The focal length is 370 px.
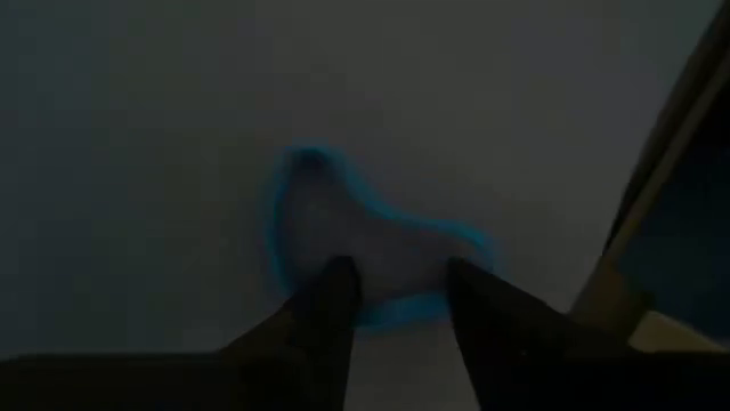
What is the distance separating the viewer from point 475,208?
0.117 m

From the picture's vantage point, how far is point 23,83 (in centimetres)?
8.3

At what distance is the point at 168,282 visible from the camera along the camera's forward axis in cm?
10.1

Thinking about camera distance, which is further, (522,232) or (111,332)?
(522,232)

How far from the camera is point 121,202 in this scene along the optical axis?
0.307 ft

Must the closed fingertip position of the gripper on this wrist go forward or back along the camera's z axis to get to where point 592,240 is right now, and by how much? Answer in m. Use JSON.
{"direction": "forward", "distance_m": 0.020}

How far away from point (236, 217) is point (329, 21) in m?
0.057

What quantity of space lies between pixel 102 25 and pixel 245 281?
7.1 centimetres

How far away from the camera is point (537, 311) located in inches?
2.79

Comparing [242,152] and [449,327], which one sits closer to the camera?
[242,152]

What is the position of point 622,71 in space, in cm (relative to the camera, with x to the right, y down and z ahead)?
(8.1, -4.4, 11.6)

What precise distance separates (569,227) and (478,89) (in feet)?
0.193

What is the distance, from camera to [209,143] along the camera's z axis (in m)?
0.095

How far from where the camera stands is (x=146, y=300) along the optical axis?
3.97 inches

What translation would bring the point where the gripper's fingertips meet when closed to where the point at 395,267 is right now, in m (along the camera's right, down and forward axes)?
(-0.002, -0.001, 0.001)

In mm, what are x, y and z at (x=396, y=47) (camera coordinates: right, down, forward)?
(8, -43, 99)

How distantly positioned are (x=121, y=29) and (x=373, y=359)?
11.5cm

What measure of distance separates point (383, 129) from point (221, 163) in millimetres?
45

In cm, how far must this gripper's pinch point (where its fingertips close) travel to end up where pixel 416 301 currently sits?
1.1

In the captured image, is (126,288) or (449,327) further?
(449,327)

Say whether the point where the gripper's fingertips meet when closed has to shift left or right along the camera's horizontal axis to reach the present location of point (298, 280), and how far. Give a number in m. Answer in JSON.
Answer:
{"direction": "left", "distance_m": 0.030}

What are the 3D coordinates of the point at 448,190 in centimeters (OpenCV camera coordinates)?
(2.5, -0.6, 11.3)

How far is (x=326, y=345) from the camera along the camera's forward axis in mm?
70

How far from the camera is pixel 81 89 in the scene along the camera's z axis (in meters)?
0.086

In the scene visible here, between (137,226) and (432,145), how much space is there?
8.4 centimetres
